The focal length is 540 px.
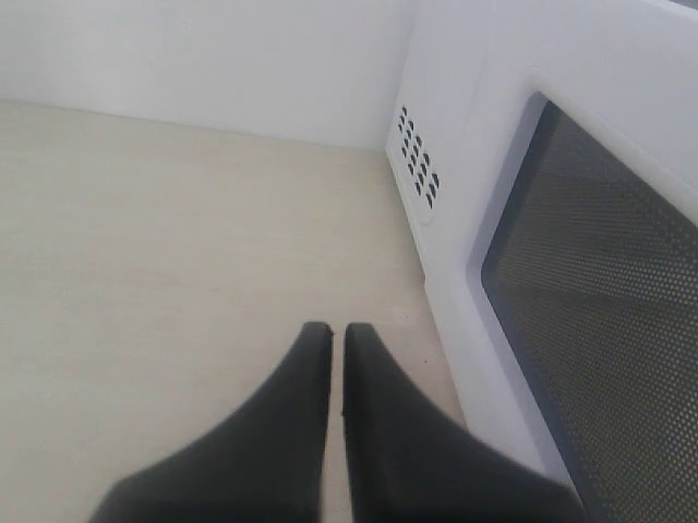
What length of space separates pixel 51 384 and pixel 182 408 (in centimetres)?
8.2

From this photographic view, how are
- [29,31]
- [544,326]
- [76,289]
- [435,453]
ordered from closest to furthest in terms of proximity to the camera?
[435,453] → [544,326] → [76,289] → [29,31]

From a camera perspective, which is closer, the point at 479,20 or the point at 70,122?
the point at 479,20

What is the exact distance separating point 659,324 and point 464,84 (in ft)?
0.81

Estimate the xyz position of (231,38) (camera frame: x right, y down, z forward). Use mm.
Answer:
(-127, -219, 595)

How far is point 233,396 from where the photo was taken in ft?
1.13

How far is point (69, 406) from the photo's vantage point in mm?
322

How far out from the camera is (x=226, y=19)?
58.3 centimetres

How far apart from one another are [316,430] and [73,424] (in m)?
0.30

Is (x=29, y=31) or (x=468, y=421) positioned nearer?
(x=468, y=421)

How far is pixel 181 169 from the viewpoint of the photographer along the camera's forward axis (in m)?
0.59

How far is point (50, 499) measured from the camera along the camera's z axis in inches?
10.80

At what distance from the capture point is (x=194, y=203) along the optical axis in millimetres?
536

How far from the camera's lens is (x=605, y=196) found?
0.817 ft

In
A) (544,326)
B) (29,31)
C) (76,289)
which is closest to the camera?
(544,326)

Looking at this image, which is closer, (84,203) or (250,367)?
(250,367)

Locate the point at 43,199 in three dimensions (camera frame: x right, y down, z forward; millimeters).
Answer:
(-282, -35, 503)

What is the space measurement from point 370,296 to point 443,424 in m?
0.37

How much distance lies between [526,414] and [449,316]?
4.47 inches

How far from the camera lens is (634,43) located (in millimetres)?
218

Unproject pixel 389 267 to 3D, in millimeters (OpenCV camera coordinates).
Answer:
(39, 27, 484)

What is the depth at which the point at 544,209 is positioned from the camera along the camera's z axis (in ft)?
0.99

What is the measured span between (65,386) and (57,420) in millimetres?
25
